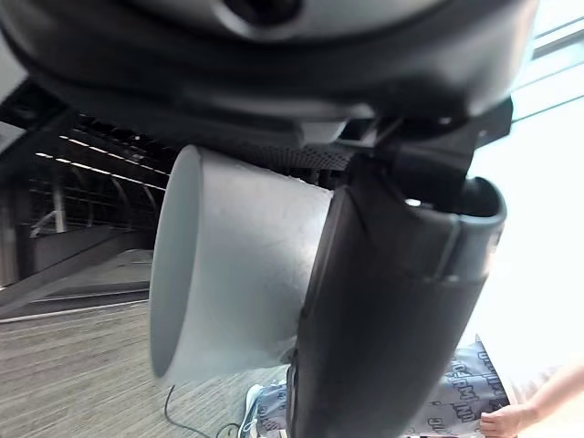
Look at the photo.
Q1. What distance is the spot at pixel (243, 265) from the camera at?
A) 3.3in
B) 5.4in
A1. A

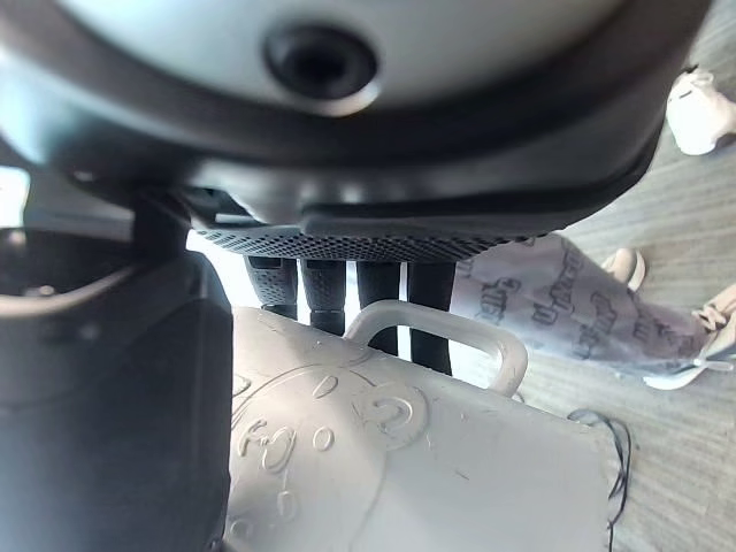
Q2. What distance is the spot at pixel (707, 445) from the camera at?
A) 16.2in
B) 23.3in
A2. B

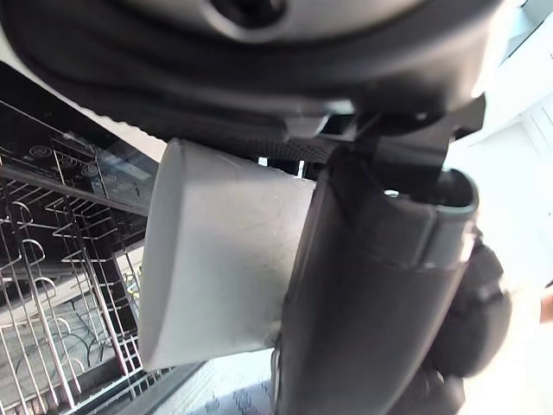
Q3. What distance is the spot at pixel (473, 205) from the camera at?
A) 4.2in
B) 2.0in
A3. B

